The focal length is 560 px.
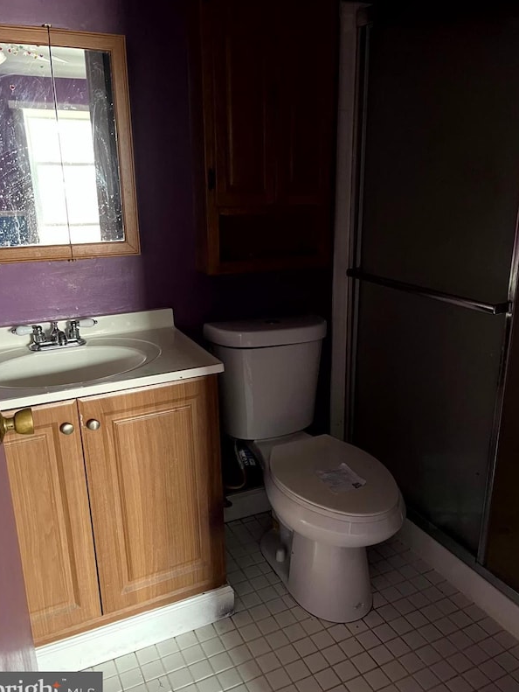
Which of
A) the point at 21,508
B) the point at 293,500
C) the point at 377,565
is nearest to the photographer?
the point at 21,508

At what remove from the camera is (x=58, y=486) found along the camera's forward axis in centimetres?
142

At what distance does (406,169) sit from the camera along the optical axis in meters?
1.86

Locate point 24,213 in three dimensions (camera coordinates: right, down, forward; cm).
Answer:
(-69, -39, 164)

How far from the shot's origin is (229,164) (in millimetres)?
1740

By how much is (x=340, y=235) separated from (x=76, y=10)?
1121mm

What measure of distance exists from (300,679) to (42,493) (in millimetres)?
862

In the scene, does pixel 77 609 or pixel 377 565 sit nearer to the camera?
pixel 77 609

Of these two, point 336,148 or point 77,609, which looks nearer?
point 77,609

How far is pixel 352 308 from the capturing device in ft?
7.18

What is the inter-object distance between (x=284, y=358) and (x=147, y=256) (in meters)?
0.57

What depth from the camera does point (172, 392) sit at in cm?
150

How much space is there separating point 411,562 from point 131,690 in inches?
39.8

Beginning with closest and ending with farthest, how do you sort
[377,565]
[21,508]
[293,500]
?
1. [21,508]
2. [293,500]
3. [377,565]

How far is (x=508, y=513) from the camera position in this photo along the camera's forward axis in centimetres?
169

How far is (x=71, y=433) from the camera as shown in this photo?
4.59ft

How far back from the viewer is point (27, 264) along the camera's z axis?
1677 millimetres

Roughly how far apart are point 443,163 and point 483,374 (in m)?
0.66

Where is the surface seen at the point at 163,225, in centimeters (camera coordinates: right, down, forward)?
(-32, -40, 184)

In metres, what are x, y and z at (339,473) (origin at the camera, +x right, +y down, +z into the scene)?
(0.25, 0.40, 1.74)

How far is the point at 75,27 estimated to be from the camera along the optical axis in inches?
62.2

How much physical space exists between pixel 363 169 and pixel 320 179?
24 centimetres

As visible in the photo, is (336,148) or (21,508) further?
(336,148)
